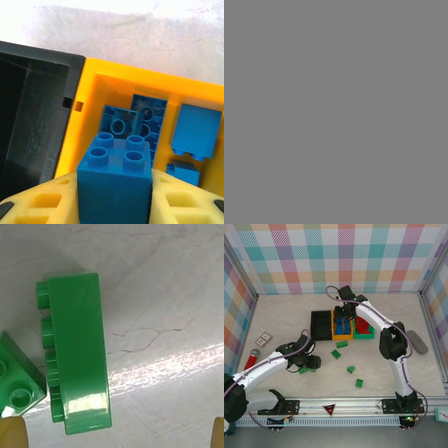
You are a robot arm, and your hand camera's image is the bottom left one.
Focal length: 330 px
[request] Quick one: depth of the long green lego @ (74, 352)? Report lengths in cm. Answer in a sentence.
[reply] The depth at the long green lego @ (74, 352) is 12.5 centimeters.
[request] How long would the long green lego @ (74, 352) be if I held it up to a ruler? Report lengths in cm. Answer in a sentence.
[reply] The actual length of the long green lego @ (74, 352) is close to 6.4 centimeters.
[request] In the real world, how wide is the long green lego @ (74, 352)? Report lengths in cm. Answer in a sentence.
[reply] A gripper closing on the long green lego @ (74, 352) needs an opening of about 2.5 centimeters.
